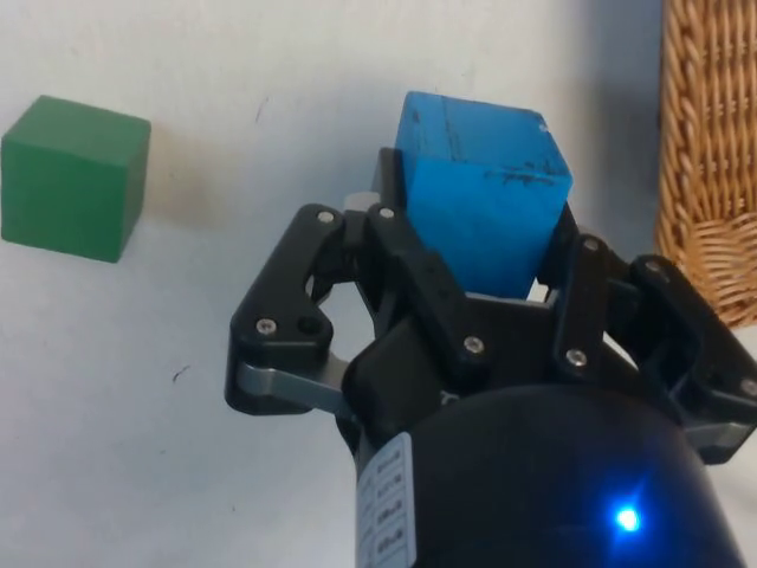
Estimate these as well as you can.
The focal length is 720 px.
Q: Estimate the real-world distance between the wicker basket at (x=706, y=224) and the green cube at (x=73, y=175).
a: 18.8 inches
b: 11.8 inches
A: b: 11.8 inches
